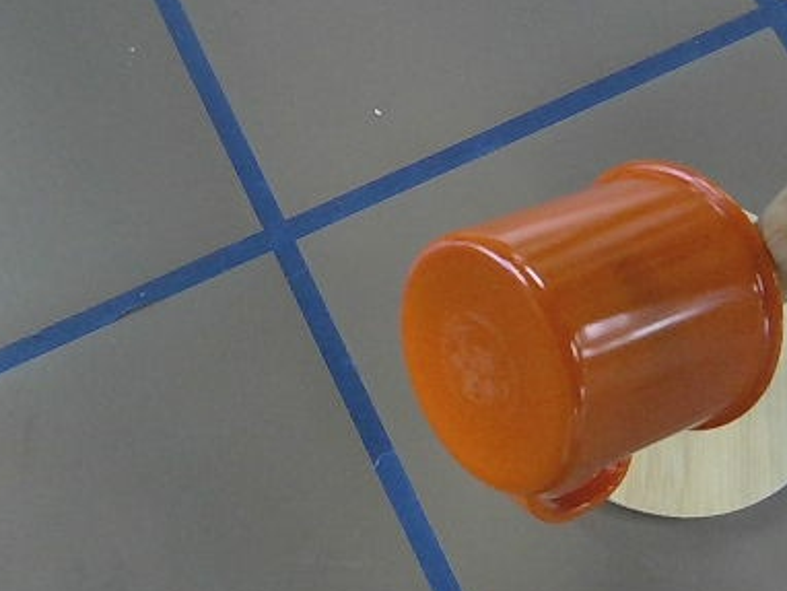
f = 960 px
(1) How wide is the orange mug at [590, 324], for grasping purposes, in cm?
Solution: 6.3
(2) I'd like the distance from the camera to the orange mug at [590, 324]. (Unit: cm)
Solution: 20.8
